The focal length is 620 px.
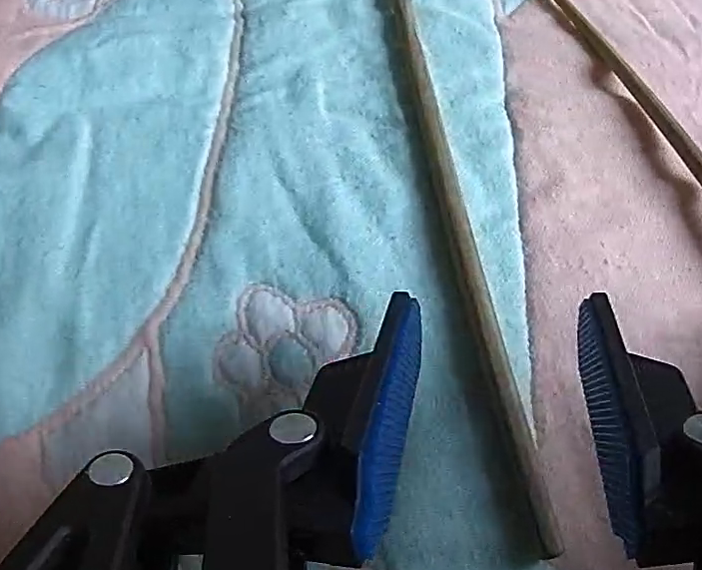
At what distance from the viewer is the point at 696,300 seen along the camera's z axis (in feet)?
0.522

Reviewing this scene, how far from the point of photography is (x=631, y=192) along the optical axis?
0.579 feet

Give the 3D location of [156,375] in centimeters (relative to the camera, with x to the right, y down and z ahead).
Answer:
(-4.8, 2.3, 14.5)

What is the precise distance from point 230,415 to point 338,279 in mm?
45

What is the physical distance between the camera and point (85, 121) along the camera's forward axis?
0.579 ft

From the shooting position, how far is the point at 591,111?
0.627ft

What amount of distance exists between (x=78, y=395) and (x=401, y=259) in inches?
3.61

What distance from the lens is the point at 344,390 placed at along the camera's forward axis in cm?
9.9

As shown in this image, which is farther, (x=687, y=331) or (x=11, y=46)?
(x=11, y=46)

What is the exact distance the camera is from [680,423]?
7.8cm

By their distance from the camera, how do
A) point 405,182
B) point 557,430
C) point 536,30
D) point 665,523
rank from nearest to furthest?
point 665,523, point 557,430, point 405,182, point 536,30

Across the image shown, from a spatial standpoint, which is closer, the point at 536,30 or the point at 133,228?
the point at 133,228

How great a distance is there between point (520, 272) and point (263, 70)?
0.104 m

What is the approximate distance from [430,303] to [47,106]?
0.136m

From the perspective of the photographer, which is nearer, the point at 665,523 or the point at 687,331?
the point at 665,523

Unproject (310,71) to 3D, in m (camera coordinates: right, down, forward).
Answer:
(-0.015, -0.068, 0.192)

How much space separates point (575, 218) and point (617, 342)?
82 mm

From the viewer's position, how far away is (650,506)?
70mm

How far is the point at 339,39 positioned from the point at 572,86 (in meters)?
0.084

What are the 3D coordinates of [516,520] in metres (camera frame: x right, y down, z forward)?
(0.035, 0.056, 0.132)

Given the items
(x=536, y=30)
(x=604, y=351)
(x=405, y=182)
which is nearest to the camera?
(x=604, y=351)

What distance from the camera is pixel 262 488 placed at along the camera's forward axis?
0.249 feet

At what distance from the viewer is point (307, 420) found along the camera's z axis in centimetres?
8.9
